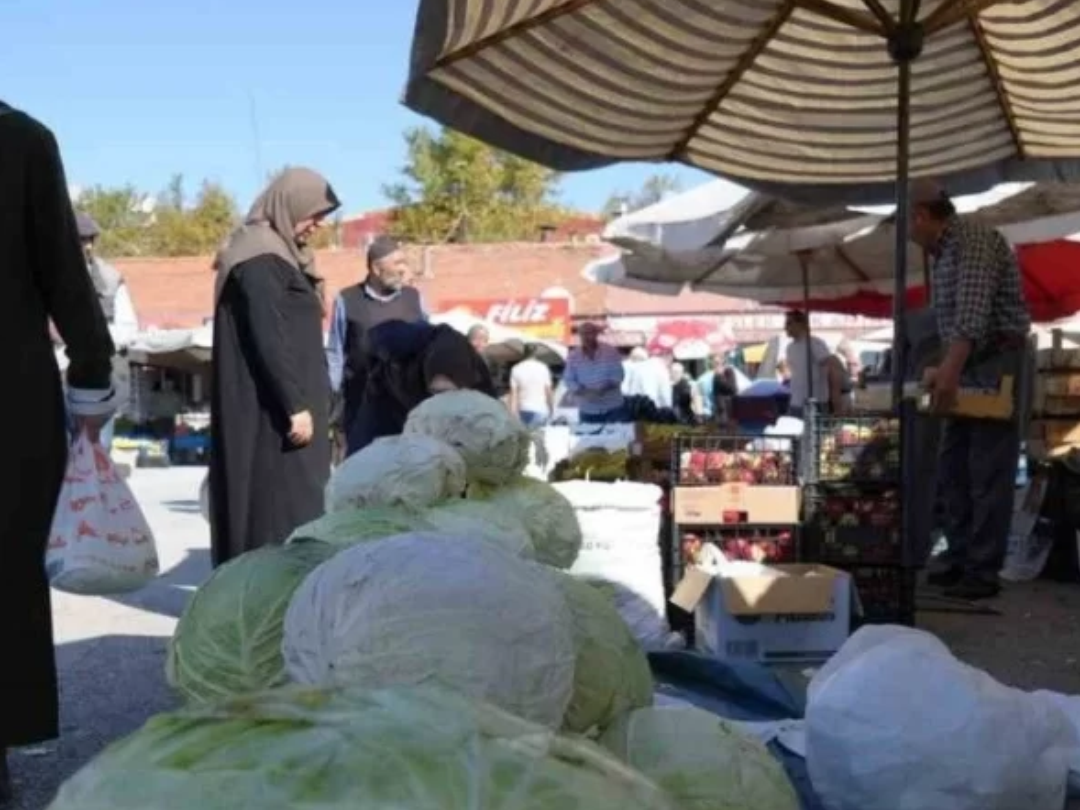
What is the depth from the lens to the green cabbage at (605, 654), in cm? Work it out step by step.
Opposite edges: (590, 580), (594, 735)
True size across the line of sight ≈ 27.5 cm
Size in pixels = √((594 − 590)² + (735 − 580)²) = 155 px
Focal length ≈ 1420 px
Distance = focal length × true size / size in pixels = 1420 × 27.5 / 155 = 251.9 cm
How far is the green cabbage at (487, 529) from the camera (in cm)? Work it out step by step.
Opposite edges: (427, 513), (535, 549)
True size across the line of sight ≈ 31.9 cm
Size in pixels = √((535 − 427)² + (549 − 513)²) = 114 px
Distance = focal length × true size / size in pixels = 1420 × 31.9 / 114 = 397.4 cm
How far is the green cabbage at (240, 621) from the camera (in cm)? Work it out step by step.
Opposite edges: (174, 691), (335, 549)
True size across the line of sight ≈ 40.2 cm
Size in pixels = √((335 − 174)² + (691 − 549)²) = 215 px
Distance = focal length × true size / size in pixels = 1420 × 40.2 / 215 = 265.5 cm
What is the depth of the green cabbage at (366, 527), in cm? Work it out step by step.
Opposite edges: (286, 540), (425, 520)
True size across the line of sight ≈ 32.2 cm
Size in pixels = √((425 − 286)² + (540 − 520)²) = 140 px
Distance = focal length × true size / size in pixels = 1420 × 32.2 / 140 = 326.6 cm
